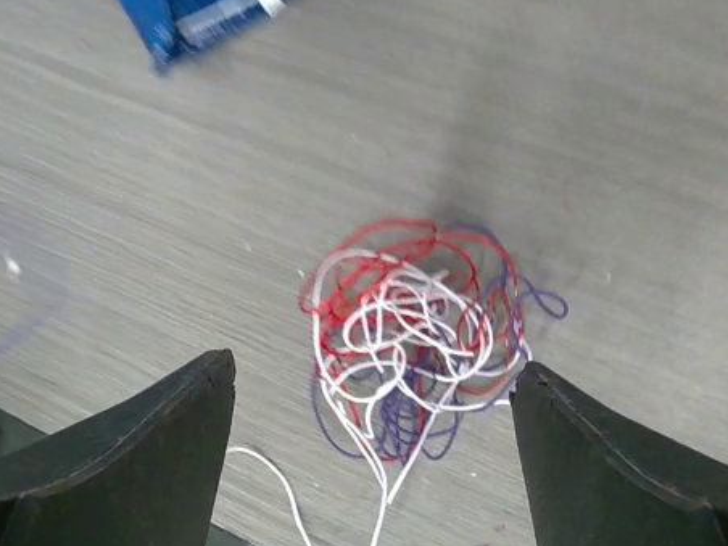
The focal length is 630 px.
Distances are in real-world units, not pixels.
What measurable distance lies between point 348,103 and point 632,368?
7.73 inches

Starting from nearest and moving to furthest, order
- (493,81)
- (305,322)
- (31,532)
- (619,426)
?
(31,532), (619,426), (493,81), (305,322)

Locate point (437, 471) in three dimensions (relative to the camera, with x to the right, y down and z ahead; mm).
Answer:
(41, 110, 344)

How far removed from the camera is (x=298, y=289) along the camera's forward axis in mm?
353

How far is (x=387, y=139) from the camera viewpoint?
0.33m

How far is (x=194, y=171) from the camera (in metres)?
0.36

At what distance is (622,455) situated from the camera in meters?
0.09

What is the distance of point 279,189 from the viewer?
0.35 meters

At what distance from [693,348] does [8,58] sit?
41.8cm

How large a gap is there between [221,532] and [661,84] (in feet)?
1.15

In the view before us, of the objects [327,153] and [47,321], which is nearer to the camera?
[327,153]

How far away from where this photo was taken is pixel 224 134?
35.3cm

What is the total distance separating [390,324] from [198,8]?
0.19 metres

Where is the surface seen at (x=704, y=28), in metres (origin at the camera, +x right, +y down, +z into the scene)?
(0.152, -0.109, 0.279)

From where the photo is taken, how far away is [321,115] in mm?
335

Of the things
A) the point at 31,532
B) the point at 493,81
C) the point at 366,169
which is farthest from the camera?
the point at 366,169

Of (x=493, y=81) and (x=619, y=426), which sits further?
(x=493, y=81)

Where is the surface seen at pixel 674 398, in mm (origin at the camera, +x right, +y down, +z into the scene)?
(153, 62, 303)

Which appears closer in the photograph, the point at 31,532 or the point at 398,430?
the point at 31,532

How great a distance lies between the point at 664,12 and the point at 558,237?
4.37 inches

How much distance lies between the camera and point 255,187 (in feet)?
1.16

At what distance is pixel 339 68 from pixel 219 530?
285mm

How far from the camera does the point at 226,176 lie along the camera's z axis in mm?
356
